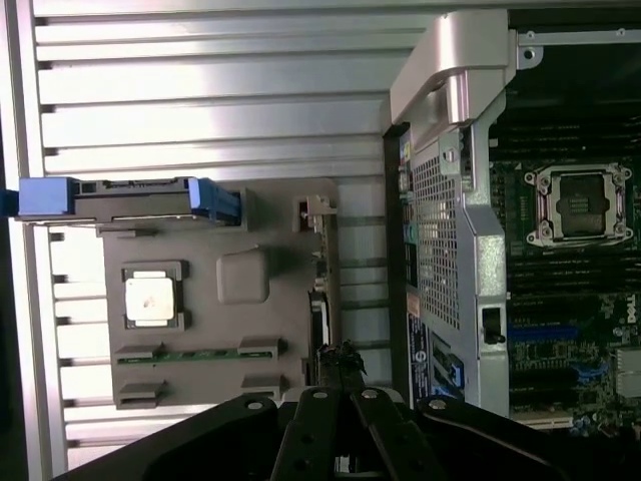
* **larger camera distance the spot at pixel (222, 115) or the spot at pixel (524, 68):** the spot at pixel (222, 115)
* **straight-line distance the spot at pixel (617, 394) to the spot at pixel (159, 294):** 44 centimeters
* **lens-to-spot at pixel (617, 394) distance:** 37 centimeters
* **the spot at pixel (159, 294) camera depth:** 35 centimeters
* **the spot at pixel (634, 251) / the spot at pixel (565, 172) distance:** 10 centimeters
* **distance the spot at pixel (222, 115) to the spot at pixel (561, 425):** 43 centimeters
* **the spot at pixel (634, 251) distance from viewpoint:** 36 centimeters
* **depth to the spot at pixel (565, 172):** 36 centimeters
